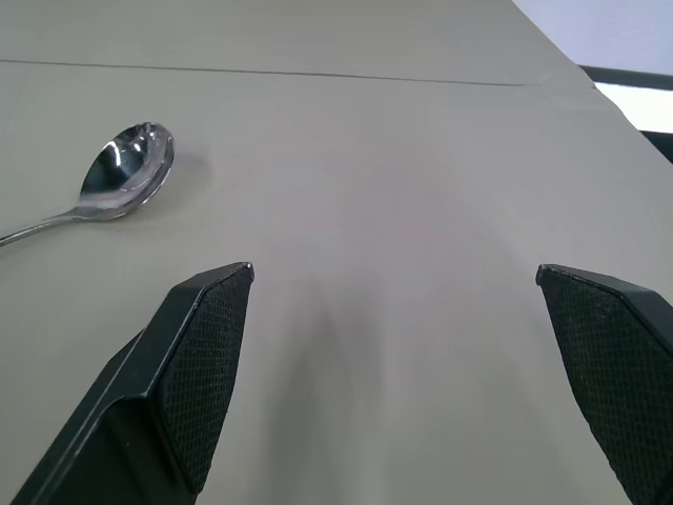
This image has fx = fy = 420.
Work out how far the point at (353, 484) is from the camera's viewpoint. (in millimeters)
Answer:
Around 111 millimeters.
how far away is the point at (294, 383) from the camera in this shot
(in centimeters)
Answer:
Around 12.9 centimeters.
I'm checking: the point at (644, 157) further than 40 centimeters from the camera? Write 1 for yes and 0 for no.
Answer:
0
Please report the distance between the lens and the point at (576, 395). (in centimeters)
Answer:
Around 8.5 centimeters.
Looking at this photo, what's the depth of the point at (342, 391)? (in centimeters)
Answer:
Around 13.0 centimeters.
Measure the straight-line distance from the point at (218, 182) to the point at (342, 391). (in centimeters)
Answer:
Around 11.1 centimeters.
